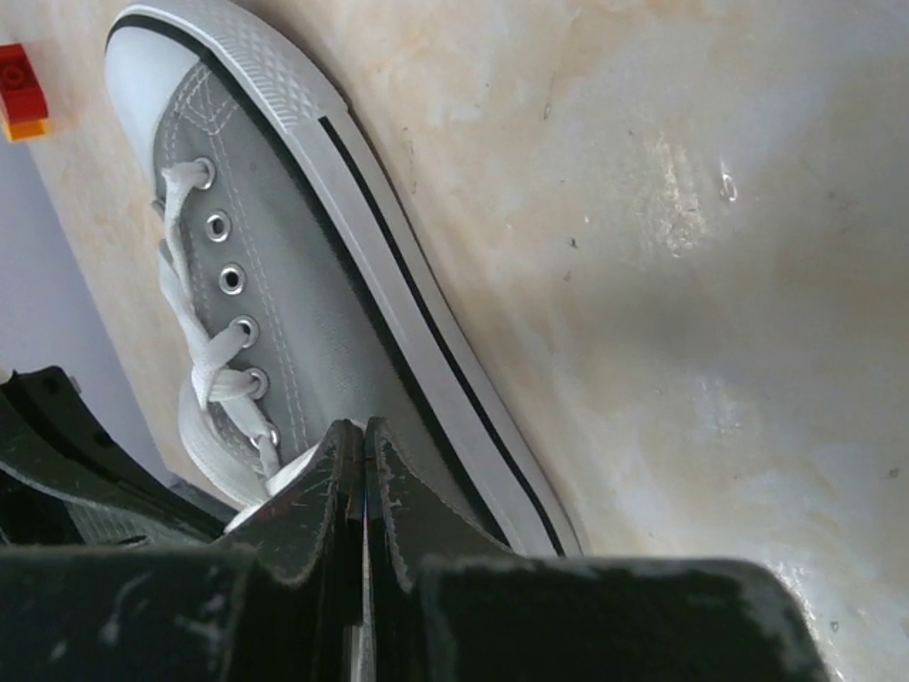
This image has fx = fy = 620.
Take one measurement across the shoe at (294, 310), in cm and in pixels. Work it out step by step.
Real span ≈ 8.0 cm
Opposite edges: (193, 365), (417, 245)
Span in pixels = √((417 − 193)² + (365 − 245)²) = 254 px
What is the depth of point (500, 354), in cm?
17.4
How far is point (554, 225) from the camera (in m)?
0.14
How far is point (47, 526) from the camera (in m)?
0.24
